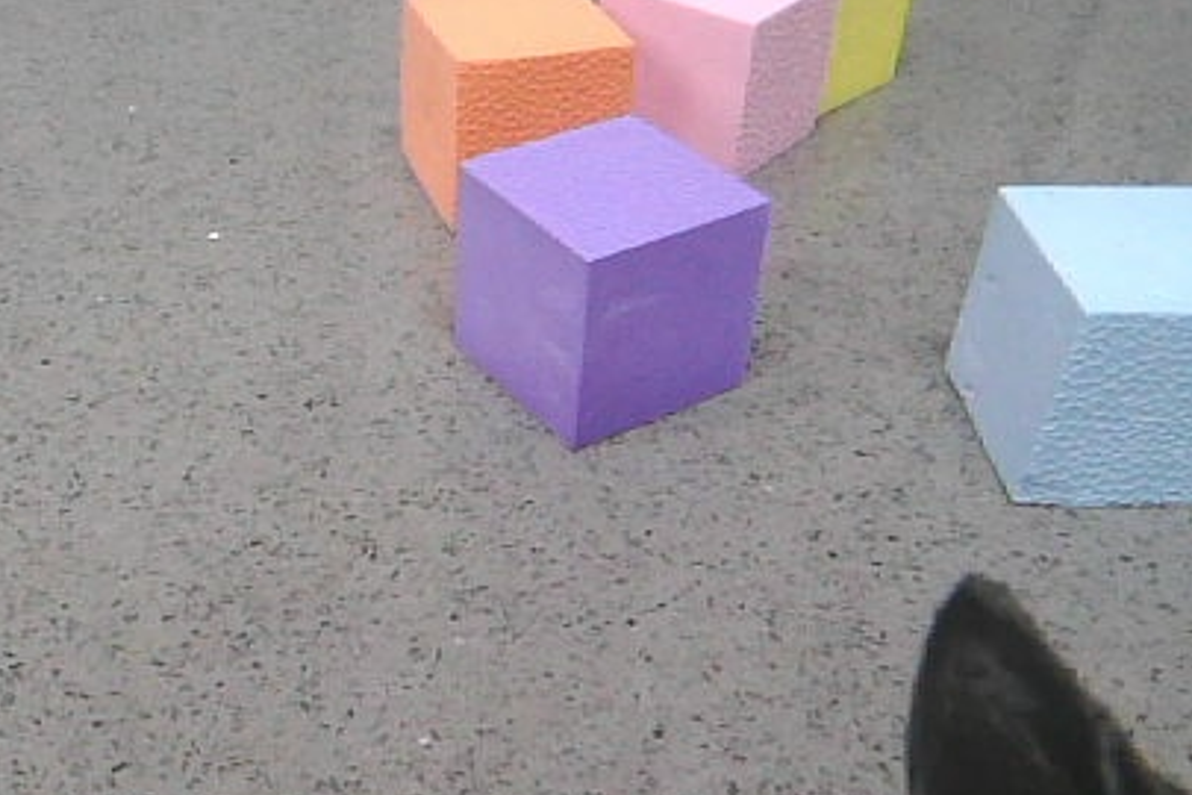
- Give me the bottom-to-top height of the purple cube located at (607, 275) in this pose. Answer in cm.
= 6.0
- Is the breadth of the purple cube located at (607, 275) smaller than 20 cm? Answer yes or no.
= yes
